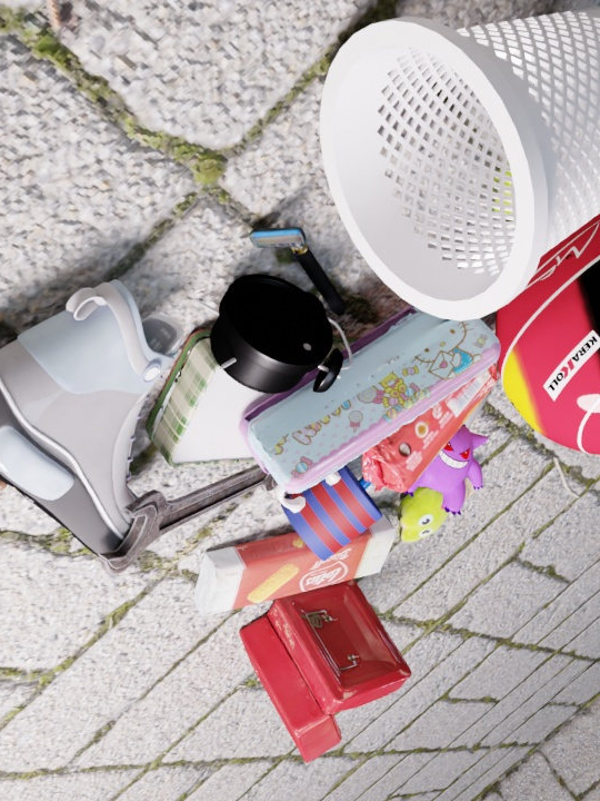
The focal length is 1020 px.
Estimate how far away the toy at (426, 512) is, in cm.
122.5
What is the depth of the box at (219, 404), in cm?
87.2
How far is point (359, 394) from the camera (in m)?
0.80
